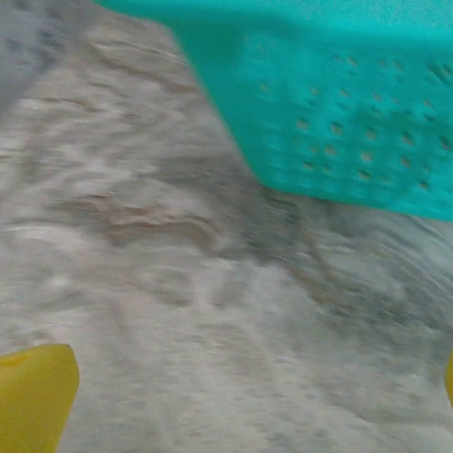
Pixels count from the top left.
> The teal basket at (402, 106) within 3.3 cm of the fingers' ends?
Nope.
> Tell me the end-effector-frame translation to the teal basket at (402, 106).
Right by 3.5 cm / up by 5.9 cm / forward by 2.8 cm.
